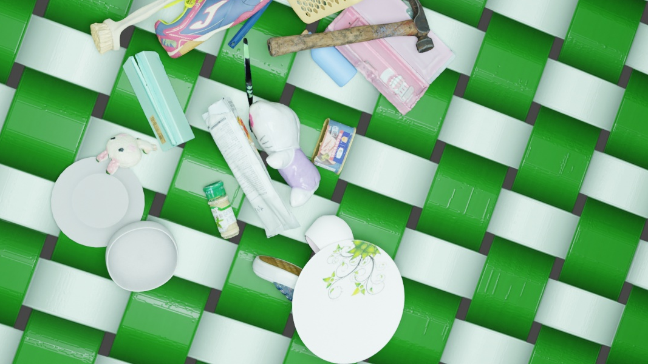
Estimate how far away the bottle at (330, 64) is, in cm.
109.6
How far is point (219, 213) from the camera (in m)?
1.07
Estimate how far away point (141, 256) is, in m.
1.02
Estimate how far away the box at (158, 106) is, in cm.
105.7
